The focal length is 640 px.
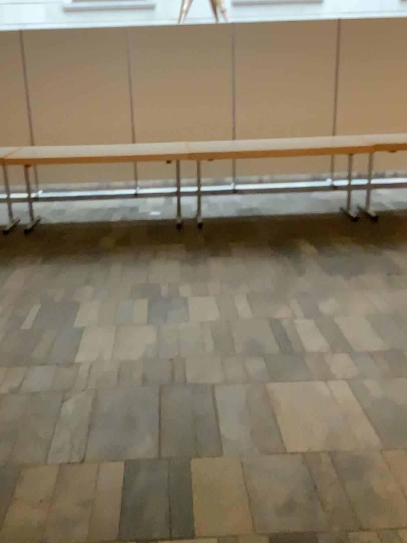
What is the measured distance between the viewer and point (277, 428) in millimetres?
2792

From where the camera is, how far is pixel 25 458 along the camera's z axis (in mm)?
2600

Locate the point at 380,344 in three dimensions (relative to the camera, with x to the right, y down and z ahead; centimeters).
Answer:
(98, 40, 361)

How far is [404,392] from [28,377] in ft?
6.10

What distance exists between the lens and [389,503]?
2.31m

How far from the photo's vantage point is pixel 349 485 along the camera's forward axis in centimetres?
241

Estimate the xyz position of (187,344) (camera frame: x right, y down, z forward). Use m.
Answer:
(-0.09, 0.41, 3.65)

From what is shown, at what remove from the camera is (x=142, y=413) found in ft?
9.60

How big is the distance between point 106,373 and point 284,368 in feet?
3.00

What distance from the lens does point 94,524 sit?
2.23 metres

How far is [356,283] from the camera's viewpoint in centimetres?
456

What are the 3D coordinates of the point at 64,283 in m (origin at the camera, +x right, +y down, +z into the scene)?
(-1.02, 0.09, 4.72)

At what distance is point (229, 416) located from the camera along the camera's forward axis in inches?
114

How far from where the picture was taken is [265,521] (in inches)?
87.9
